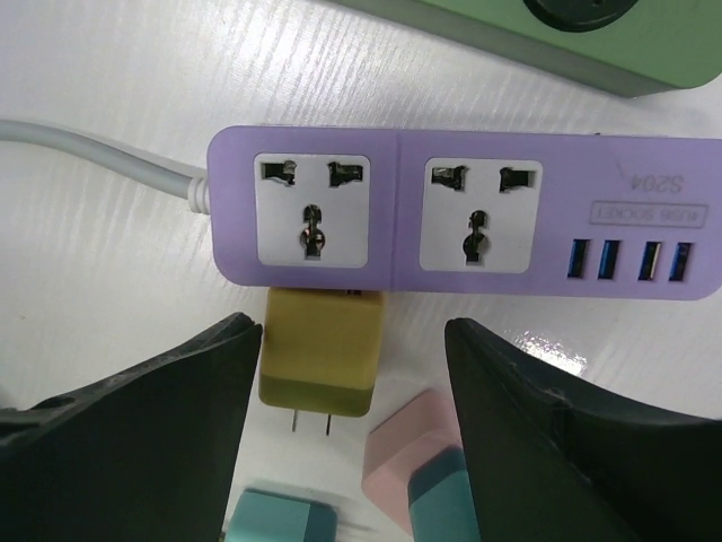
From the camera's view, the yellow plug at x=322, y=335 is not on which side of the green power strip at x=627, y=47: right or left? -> right
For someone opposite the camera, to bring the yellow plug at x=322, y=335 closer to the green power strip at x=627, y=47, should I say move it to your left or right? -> left
